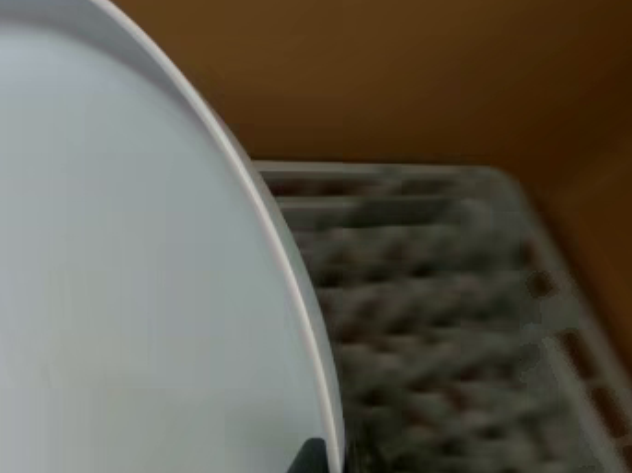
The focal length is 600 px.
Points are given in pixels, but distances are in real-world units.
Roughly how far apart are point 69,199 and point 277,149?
1.235 ft

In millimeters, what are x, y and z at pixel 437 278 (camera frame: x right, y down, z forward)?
(112, 39, 543)

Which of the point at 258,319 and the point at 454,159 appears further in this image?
the point at 454,159

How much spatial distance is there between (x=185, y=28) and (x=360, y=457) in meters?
0.33

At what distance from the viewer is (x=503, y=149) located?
0.61 m

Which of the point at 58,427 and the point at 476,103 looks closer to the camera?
the point at 58,427

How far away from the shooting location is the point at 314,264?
19.61 inches

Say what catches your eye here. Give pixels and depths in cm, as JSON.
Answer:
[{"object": "grey plastic grid rack", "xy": [472, 341], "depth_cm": 53.6}]

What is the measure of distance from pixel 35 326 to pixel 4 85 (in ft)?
0.17

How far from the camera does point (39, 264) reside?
0.431 ft

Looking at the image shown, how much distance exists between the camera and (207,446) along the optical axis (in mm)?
113

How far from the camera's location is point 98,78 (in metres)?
0.12

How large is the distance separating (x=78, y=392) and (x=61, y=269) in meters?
0.03

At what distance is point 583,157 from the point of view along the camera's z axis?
0.67 meters

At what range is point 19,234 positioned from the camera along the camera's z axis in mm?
133

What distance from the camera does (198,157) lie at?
0.362 feet

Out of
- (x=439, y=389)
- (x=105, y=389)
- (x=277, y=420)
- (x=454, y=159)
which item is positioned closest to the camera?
(x=277, y=420)

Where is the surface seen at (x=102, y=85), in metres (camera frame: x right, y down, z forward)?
(-0.042, -0.030, 0.120)
